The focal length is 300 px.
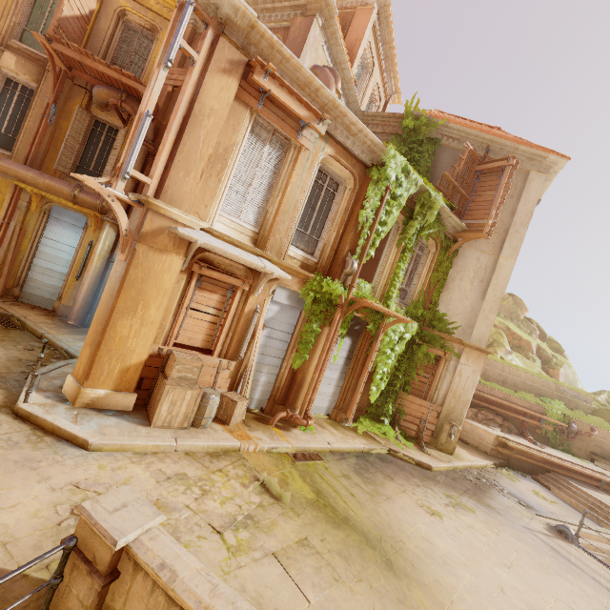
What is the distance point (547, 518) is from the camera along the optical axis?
10.1 metres

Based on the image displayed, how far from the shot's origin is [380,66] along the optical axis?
15258 mm

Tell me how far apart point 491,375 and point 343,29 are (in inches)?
758

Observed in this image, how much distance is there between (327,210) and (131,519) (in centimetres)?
889

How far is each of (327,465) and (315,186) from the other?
7.99 metres

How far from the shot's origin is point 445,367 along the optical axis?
1284 cm

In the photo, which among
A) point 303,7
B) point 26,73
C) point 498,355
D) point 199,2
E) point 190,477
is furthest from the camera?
point 498,355

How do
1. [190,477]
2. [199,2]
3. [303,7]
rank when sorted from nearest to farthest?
[190,477]
[199,2]
[303,7]

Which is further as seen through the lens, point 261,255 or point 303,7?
point 303,7

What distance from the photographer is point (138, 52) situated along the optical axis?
12.0 metres

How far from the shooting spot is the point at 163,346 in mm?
7281

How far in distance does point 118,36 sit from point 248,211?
10.4 m

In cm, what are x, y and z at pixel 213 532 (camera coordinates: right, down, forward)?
(-140, 345, 463)

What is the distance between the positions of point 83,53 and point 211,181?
25.3 feet

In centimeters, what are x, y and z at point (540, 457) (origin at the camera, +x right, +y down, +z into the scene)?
(1109, 719, 1434)

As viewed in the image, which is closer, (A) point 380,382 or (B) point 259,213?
(B) point 259,213

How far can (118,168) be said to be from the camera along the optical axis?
5.92 metres

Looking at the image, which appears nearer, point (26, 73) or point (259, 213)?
point (259, 213)

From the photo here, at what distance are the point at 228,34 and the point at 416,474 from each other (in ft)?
41.7

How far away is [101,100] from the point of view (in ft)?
36.4

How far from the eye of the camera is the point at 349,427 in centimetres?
1114

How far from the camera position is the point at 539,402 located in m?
17.3

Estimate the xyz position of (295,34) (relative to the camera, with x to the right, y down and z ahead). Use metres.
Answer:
(-0.29, -8.70, 9.82)
